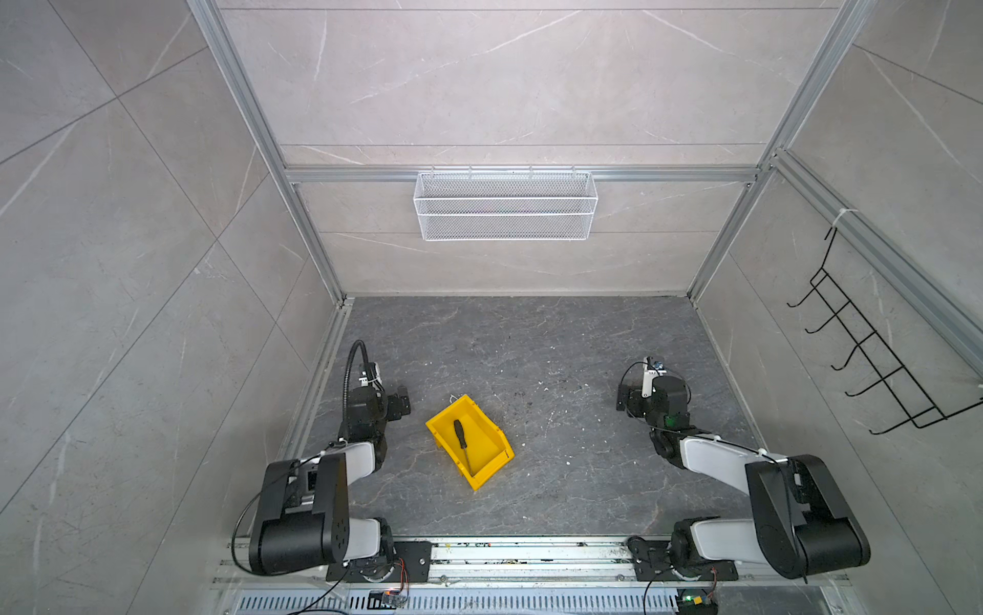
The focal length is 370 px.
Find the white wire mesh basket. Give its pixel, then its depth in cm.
(456, 210), 90.4 cm
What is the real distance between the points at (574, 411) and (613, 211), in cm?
56.4
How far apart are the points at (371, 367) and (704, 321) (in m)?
1.053
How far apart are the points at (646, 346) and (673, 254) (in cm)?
30.5
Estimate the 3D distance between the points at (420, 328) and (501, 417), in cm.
39.1
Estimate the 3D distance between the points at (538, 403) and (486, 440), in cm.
16.8
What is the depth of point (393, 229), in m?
1.081
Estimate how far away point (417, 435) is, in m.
0.929
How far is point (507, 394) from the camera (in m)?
0.999
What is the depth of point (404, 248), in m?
1.136
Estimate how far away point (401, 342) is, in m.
1.116
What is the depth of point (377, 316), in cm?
117.4
